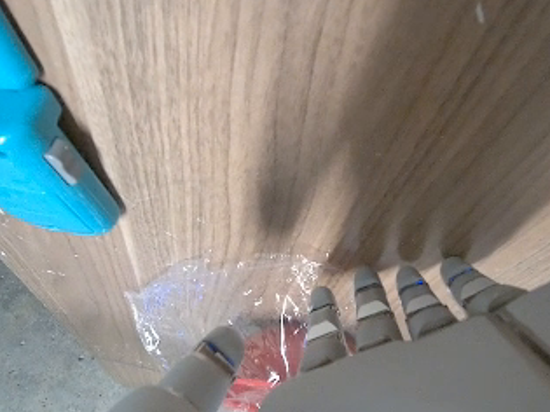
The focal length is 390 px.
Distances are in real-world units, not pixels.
> Distance from point (82, 400) to point (302, 145)? A rough figure will do. Say it as you would aloud.
ninety centimetres
> camera to point (493, 112) distance pls
A rough figure will do. Say it as you would aloud.
twelve centimetres
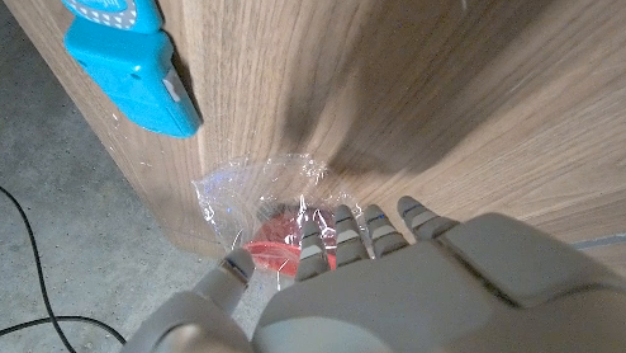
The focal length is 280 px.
> Distance from point (379, 192) to point (550, 139)? A rough figure will do. Say it as you would aloud.
thirteen centimetres
> camera to point (379, 192) distance pls
A rough figure will do. Say it as you would aloud.
twenty-seven centimetres
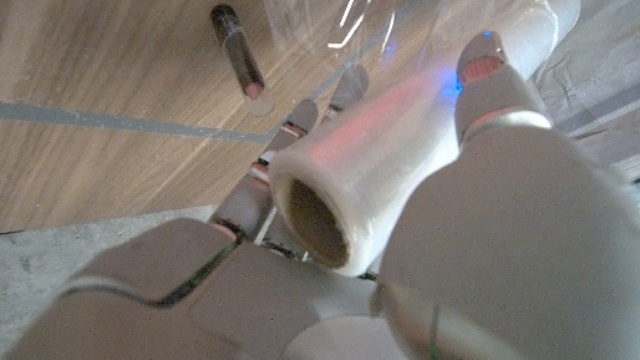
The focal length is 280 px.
> Distance from point (247, 72) to point (304, 158)? A rough figure will do. Say it as you would aloud.
fourteen centimetres
> camera to point (304, 158) distance pls
A rough figure will do. Say it as you would aloud.
eight centimetres
